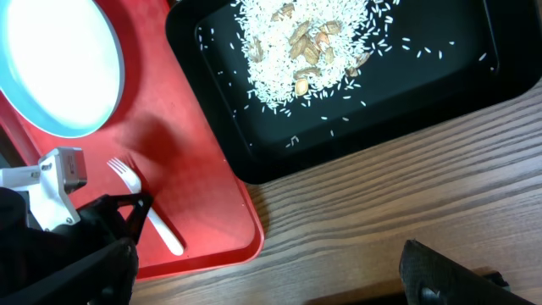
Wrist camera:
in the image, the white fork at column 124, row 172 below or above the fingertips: above
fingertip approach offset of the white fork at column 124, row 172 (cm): 24
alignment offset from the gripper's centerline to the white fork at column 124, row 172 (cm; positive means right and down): (-19, 10)
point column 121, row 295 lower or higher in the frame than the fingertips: lower
